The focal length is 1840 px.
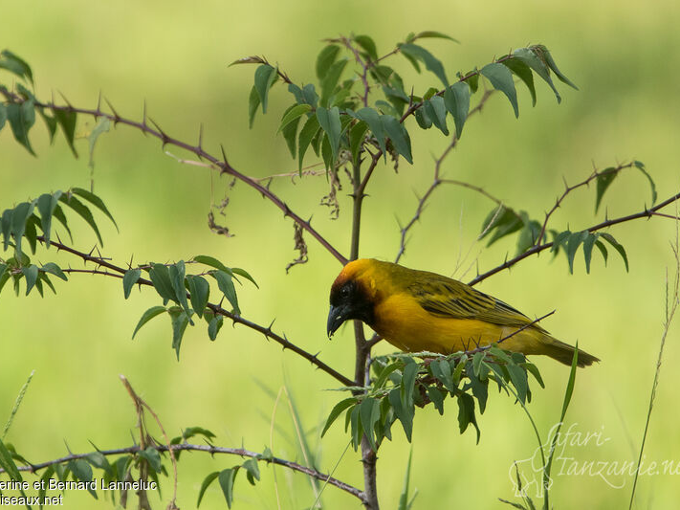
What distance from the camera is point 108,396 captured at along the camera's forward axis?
10.5 meters

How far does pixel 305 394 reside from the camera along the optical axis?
1018 cm

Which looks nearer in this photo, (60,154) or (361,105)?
(361,105)

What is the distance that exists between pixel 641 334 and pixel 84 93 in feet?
19.7

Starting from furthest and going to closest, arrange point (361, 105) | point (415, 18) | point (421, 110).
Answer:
point (415, 18)
point (361, 105)
point (421, 110)

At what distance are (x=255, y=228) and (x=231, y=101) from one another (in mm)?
2212

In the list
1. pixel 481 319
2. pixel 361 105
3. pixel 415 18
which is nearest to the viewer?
pixel 361 105

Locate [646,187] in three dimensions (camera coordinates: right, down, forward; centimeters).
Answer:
(221, -49, 1326)

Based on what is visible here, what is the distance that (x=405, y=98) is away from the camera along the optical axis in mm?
5942

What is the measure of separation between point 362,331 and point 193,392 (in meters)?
4.25

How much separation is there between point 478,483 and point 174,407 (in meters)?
2.18

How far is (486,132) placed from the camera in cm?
1441

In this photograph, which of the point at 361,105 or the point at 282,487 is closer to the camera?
the point at 361,105

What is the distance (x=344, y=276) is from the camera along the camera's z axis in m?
7.11

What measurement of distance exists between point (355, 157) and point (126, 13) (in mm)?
12703

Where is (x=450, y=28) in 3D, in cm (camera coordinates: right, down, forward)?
(99, -202, 1641)

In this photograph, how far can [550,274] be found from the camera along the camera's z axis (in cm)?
1221

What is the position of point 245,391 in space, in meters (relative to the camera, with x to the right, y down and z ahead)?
(-0.55, 0.79, 10.62)

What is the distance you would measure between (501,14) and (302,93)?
12.0 m

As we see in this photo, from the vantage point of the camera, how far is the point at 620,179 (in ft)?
44.5

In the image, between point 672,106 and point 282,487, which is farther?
point 672,106

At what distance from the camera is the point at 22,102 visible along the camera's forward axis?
205 inches

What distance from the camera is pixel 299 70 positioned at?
15.1m
